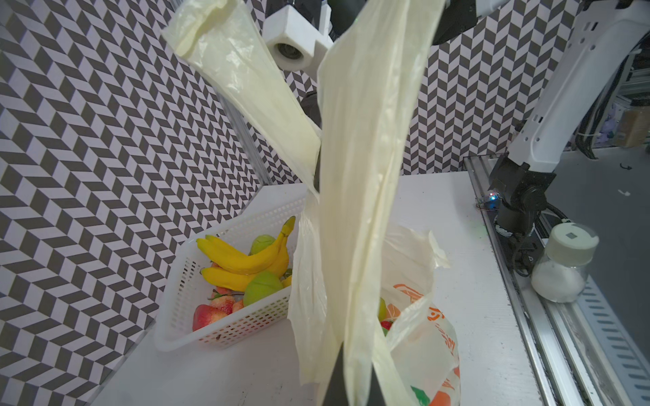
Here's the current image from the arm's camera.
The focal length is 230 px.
* **sensor-to-white perforated basket near column 225, row 326 distance:** 36 centimetres
* **depth reading for the green fruit near column 262, row 287:** 39 centimetres
* **the spot at column 152, row 178 depth estimate:** 52 centimetres
* **nearer item, the spot at column 113, row 123 vs the spot at column 597, row 122:** The spot at column 113, row 123
* **closer: the spot at column 152, row 236 or the spot at column 224, row 38:** The spot at column 224, row 38
* **spatial distance the white perforated basket near column 225, row 326 to the green fruit near column 262, row 287:** 8 centimetres
* **nearer to lens (the spot at column 141, row 263 / the spot at column 434, row 72):** The spot at column 141, row 263
